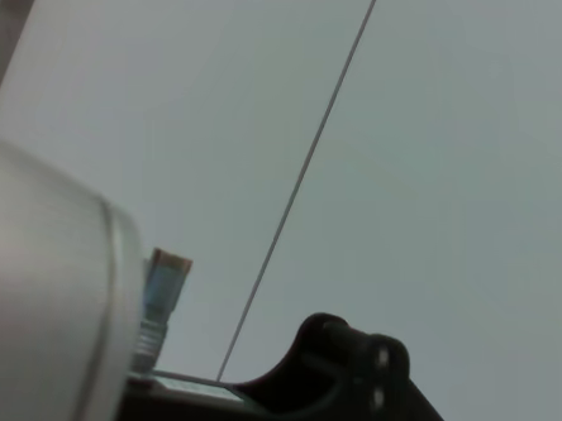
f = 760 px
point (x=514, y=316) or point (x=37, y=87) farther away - Point (x=37, y=87)
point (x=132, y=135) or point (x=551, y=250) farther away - Point (x=132, y=135)
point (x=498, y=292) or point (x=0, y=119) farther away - Point (x=0, y=119)
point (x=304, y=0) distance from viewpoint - 63 cm
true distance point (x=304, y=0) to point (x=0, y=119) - 42 cm
